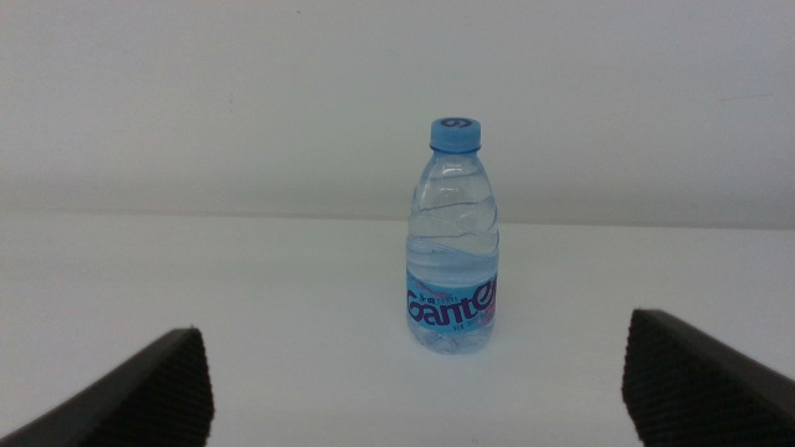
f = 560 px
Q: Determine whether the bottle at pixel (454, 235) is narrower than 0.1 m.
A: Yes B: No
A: A
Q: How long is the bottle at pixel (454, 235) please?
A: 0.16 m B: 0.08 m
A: A
